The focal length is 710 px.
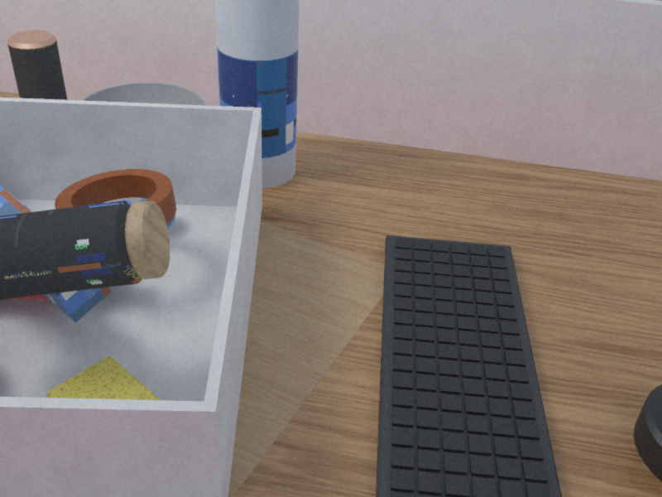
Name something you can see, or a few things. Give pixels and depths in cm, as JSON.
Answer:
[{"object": "jar", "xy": [82, 248], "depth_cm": 49.0}, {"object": "keyboard", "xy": [458, 377], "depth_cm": 58.5}]

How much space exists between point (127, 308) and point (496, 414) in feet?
1.103

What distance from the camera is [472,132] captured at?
108.2cm

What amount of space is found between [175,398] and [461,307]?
0.871 feet

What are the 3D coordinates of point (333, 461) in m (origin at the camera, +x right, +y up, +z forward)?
(0.002, -0.158, 0.528)

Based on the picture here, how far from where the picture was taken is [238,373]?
1.829 feet

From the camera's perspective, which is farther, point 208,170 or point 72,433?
point 208,170

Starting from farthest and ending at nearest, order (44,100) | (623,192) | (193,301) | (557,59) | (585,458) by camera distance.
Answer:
(557,59), (623,192), (44,100), (193,301), (585,458)

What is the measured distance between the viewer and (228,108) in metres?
0.724

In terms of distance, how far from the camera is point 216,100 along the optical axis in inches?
44.69

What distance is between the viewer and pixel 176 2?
41.47 inches

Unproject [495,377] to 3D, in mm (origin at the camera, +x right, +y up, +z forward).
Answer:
(134, -105, 583)

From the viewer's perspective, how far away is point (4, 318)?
0.630 m

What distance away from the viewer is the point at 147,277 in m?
0.508

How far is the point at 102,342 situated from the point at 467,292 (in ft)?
1.090

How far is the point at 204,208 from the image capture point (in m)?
0.786

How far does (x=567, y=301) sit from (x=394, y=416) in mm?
247

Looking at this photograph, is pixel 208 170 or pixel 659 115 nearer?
pixel 208 170
